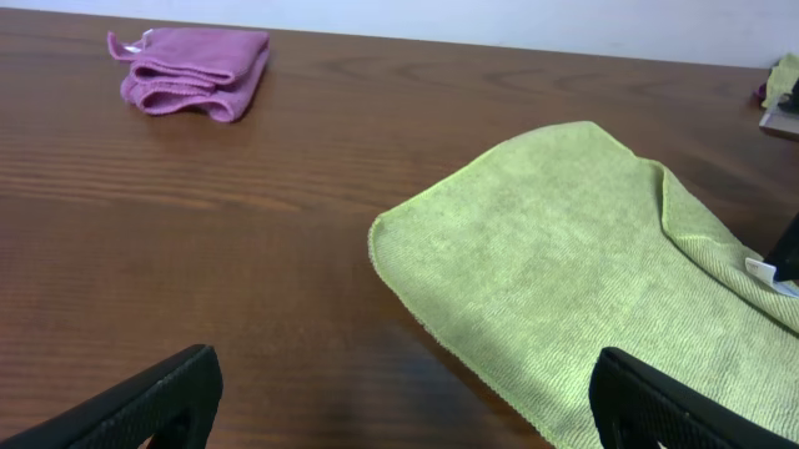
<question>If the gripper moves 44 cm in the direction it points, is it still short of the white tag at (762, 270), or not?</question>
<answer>no</answer>
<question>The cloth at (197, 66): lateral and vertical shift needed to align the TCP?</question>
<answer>For the TCP to aim directly at the cloth at (197, 66), the required in-plane correction is 18.6 cm to the left and 4.1 cm up.</answer>
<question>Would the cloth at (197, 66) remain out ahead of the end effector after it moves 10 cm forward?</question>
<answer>yes</answer>
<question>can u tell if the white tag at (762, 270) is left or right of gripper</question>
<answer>To bring the tool in line with the white tag at (762, 270), nudge it right.</answer>
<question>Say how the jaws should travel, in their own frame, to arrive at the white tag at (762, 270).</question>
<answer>In the end effector's own frame, reaching the white tag at (762, 270) takes a move of 26.1 cm to the right, 8.5 cm down and 17.7 cm forward.</answer>
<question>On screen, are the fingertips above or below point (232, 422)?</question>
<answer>The fingertips appear above point (232, 422) in the photo.</answer>
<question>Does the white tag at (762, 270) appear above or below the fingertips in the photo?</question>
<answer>In the photo, the white tag at (762, 270) is above the fingertips.</answer>
